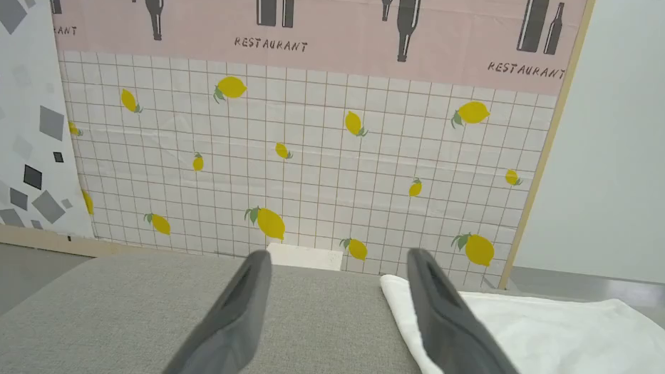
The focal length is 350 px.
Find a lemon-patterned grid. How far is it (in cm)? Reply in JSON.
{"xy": [336, 188], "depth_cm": 95.7}
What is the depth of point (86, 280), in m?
0.453
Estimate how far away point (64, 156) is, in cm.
100.5
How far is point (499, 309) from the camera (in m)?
0.430
